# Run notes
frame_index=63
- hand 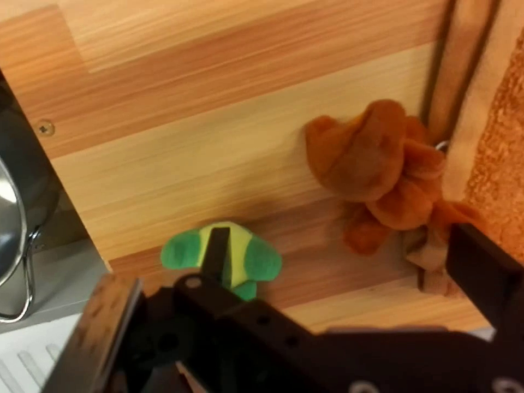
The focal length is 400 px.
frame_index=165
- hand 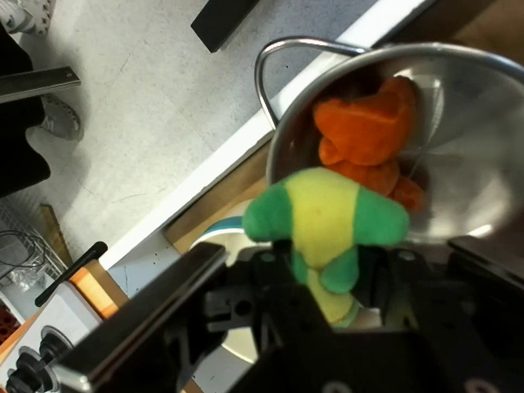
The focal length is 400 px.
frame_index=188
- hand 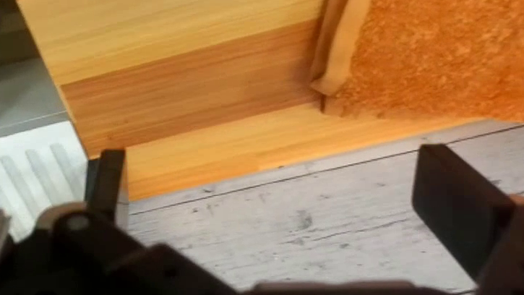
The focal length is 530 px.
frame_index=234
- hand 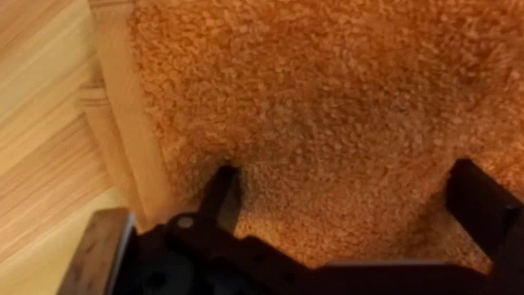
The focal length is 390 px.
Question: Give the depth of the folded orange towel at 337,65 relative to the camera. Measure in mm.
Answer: ~131 mm

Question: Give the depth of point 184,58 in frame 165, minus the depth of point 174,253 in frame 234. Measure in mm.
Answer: 790 mm

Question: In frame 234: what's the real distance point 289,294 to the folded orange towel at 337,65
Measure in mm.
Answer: ~81 mm

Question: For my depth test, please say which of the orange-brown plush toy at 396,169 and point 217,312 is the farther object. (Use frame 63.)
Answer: the orange-brown plush toy at 396,169

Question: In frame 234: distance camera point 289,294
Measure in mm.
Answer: ~79 mm

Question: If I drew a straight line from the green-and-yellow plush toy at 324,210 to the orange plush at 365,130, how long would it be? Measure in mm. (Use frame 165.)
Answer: ~65 mm

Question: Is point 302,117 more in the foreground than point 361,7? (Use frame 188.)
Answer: nope

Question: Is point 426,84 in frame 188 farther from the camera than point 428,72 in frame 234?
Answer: yep

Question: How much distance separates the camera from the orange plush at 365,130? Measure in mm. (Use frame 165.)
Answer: ~187 mm

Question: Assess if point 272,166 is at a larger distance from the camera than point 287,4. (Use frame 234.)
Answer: yep

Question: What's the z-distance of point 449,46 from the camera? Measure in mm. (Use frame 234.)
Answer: ~126 mm

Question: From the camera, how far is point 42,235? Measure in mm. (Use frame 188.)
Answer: ~111 mm

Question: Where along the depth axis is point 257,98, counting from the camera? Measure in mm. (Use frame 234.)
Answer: ~138 mm

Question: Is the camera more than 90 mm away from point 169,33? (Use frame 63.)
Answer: yep

